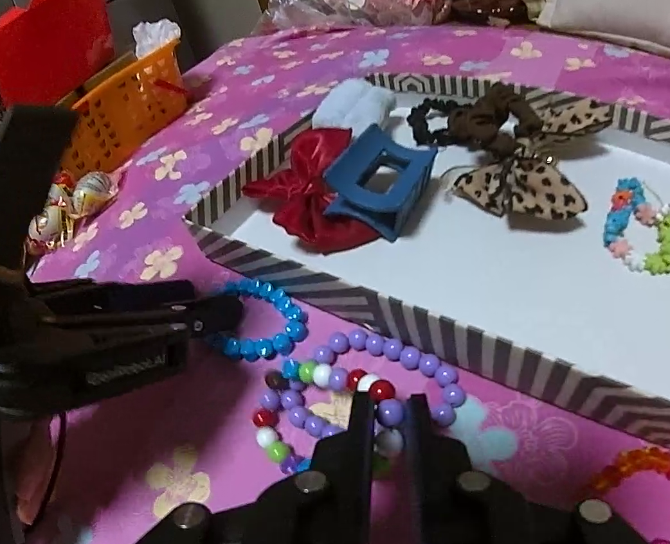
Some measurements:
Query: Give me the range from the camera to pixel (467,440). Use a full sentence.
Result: The depth of pixel (467,440) is 13.7 cm.
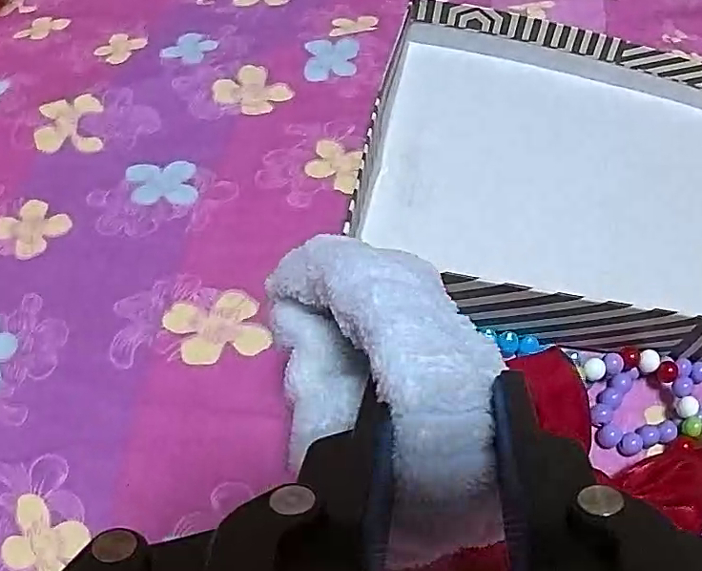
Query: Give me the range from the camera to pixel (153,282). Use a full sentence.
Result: The depth of pixel (153,282) is 24.8 cm.
